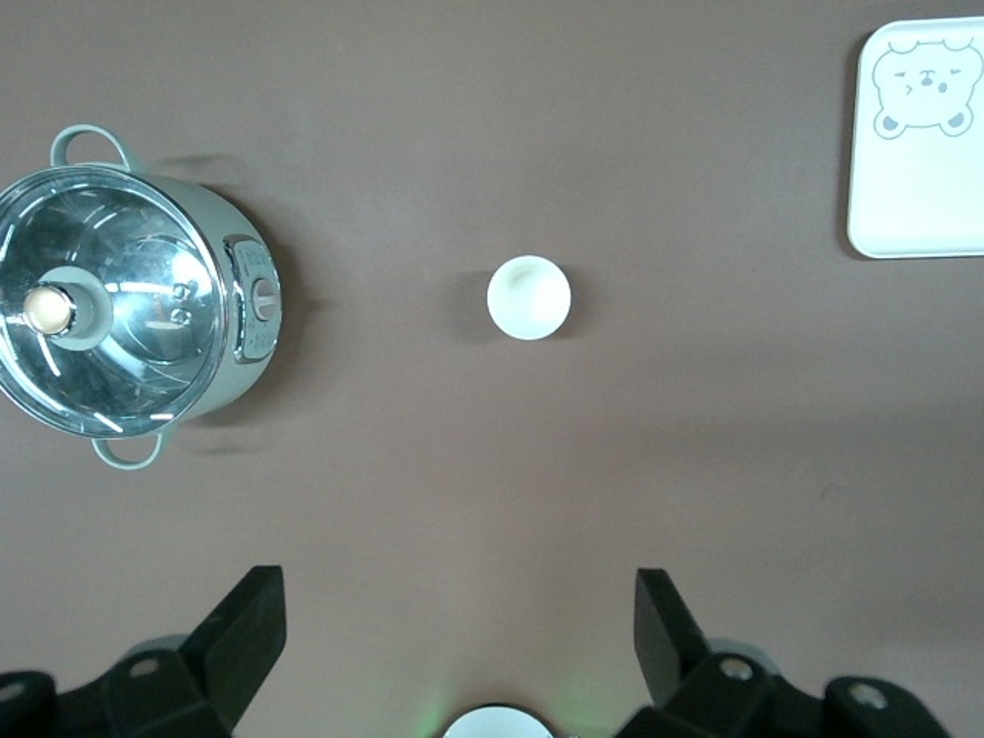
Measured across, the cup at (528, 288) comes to 3 in.
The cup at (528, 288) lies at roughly 22 in from the camera.
